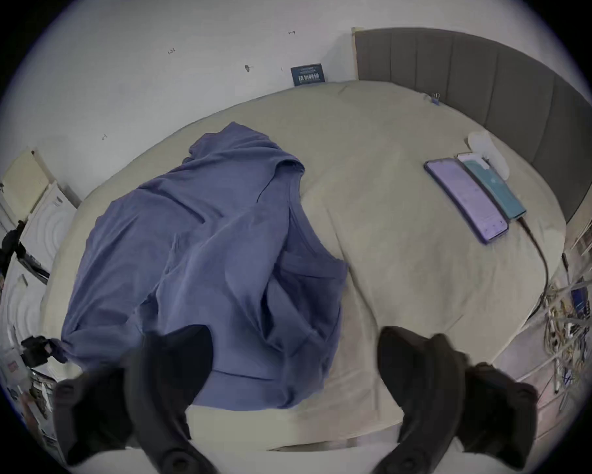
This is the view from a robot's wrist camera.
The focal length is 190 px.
- Is the point at 401,95 further back in the scene than the point at 305,205? Yes or no?
- yes
- Is the point at 138,195 less than 15 cm away from where the picture was taken? Yes or no?
- no
- Tell me if the point at 359,284 is beyond 10 cm from the camera. Yes or no?
- yes
- What's the z-distance of the point at 420,106 from the camera?
- About 34 cm from the camera.
- Along the viewing direction, how far away is the point at 147,257?
- Approximately 22 cm.
- How far is the point at 252,366 from me, looking through this camera?
- Around 13 cm.
- What's the as-the-crow-flies distance from the point at 305,205 to the point at 147,257?
- Just about 25 cm.
